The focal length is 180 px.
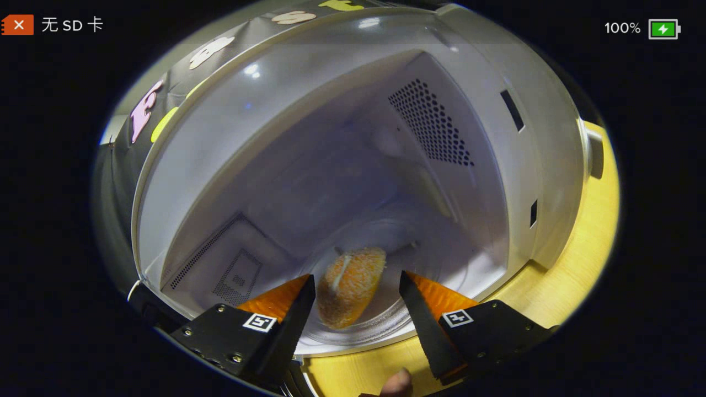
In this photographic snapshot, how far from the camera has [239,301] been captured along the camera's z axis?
0.570ft

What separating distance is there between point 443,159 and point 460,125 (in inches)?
1.78

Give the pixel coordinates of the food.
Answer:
(349, 287)

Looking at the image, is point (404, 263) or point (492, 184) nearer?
point (492, 184)

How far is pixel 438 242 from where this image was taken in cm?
18.0

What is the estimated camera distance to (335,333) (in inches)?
5.44

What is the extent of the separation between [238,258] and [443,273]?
31.0 centimetres

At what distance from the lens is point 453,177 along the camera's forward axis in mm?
113

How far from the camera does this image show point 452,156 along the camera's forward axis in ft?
0.317

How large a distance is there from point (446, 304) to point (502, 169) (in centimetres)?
9.2

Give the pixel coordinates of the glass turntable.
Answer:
[403,316]

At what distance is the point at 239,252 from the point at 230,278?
0.071m

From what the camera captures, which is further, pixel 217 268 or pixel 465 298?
pixel 217 268

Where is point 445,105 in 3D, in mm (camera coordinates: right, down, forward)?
(44, -53, 65)

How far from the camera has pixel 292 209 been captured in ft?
1.093

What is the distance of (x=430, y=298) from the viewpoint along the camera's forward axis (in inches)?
3.57

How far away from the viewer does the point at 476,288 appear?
0.102 m

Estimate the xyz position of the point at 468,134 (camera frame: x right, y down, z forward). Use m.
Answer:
(0.055, -0.037, 0.065)

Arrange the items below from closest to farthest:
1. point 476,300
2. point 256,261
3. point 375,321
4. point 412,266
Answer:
point 476,300, point 375,321, point 412,266, point 256,261
